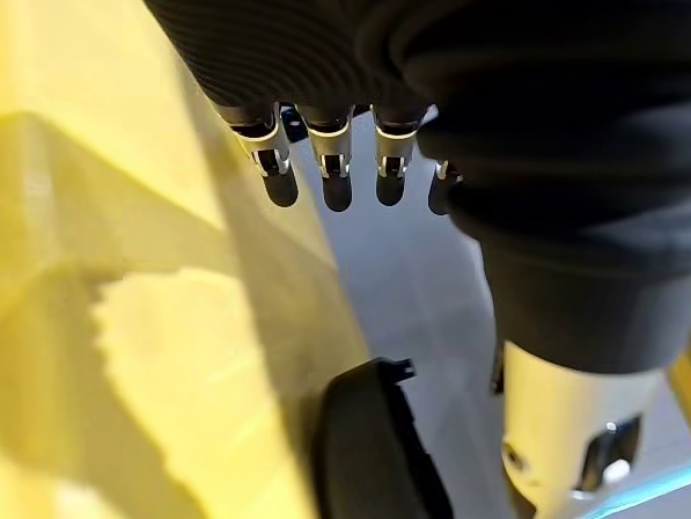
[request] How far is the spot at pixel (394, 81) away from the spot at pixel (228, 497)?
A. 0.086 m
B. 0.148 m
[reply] B
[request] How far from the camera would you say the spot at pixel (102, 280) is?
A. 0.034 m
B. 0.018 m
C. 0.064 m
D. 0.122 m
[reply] D
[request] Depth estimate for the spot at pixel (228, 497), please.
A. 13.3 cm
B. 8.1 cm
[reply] A
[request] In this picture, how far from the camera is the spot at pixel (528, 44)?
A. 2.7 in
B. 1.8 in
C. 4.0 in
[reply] B
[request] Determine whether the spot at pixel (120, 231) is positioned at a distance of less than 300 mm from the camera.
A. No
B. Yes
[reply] B
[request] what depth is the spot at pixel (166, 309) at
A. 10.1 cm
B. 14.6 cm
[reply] B
